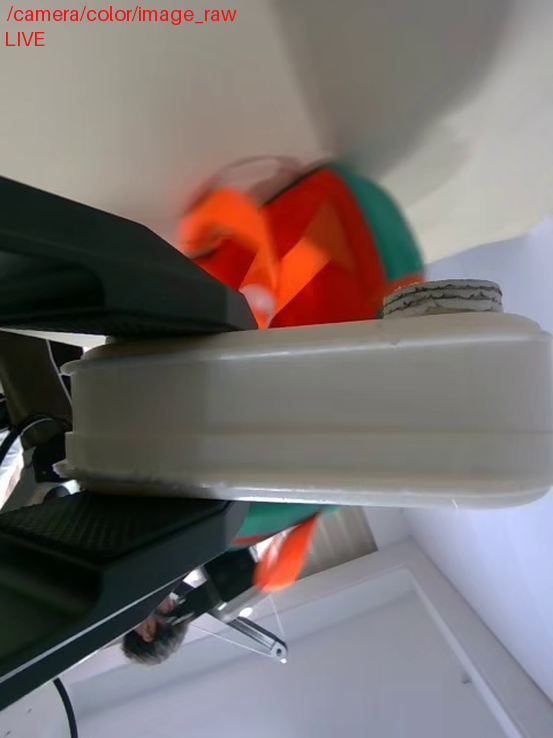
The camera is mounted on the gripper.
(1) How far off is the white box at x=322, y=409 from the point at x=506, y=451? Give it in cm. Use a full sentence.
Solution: The distance from the point at x=506, y=451 to the white box at x=322, y=409 is 2.9 centimeters.
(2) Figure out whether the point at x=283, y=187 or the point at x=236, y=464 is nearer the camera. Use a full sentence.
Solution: In this photo, of the point at x=236, y=464 and the point at x=283, y=187, the one closer to the camera is the point at x=236, y=464.
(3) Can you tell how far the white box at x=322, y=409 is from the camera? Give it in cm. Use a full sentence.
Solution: Measured from the camera, the white box at x=322, y=409 is 7.0 centimeters away.
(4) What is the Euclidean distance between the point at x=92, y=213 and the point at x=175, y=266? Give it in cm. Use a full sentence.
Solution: As the crow flies, the point at x=92, y=213 to the point at x=175, y=266 is 1.3 centimeters.
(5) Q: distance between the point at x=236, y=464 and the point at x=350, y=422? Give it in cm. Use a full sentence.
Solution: The direct distance between the point at x=236, y=464 and the point at x=350, y=422 works out to 1.9 centimeters.
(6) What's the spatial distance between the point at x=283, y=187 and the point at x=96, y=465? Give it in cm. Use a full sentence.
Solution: The distance from the point at x=283, y=187 to the point at x=96, y=465 is 19.6 centimeters.
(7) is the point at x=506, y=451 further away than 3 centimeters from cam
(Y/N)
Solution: Y
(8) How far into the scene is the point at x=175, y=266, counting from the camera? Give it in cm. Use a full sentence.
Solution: The distance between the lens and the point at x=175, y=266 is 6.5 centimeters.
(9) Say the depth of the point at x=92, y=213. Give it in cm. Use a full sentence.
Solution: The camera is separated from the point at x=92, y=213 by 6.0 centimeters.
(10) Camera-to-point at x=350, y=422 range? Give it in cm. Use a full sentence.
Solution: The estimated depth of the point at x=350, y=422 from the camera is 7.0 centimeters.
